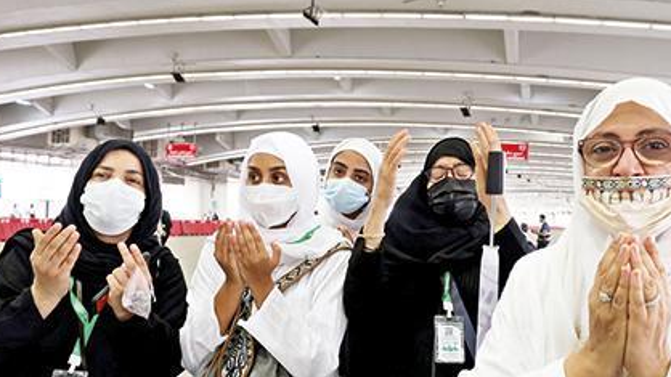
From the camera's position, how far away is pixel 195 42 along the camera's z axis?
497 inches

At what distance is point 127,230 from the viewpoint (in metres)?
1.90

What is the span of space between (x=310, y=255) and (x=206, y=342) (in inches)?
17.2

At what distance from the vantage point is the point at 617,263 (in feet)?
3.01

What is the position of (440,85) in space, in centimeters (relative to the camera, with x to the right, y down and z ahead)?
(280, -268, 1485)

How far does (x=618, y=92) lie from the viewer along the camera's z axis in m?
1.13

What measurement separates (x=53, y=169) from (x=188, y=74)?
1892 cm

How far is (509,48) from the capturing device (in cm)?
1046

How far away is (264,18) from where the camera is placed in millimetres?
9640

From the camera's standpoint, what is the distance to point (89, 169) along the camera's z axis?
1931mm

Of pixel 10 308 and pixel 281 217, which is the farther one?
pixel 281 217

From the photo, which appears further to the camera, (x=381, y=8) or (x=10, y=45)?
(x=10, y=45)

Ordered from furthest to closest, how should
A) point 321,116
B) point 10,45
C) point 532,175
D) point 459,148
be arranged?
point 532,175 > point 321,116 > point 10,45 > point 459,148

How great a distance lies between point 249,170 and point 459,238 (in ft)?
2.68

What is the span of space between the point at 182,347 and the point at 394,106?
53.1 ft

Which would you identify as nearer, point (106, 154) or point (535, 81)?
point (106, 154)

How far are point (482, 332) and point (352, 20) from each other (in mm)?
8504

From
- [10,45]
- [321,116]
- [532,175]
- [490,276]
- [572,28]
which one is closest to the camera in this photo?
[490,276]

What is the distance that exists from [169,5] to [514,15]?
5446 millimetres

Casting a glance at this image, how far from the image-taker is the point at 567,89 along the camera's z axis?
46.8 feet

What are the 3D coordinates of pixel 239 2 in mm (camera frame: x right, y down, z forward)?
(-1470, -2947, 9523)

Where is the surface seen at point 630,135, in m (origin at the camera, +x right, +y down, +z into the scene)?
(0.60, -0.11, 1.10)

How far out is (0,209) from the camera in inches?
1090
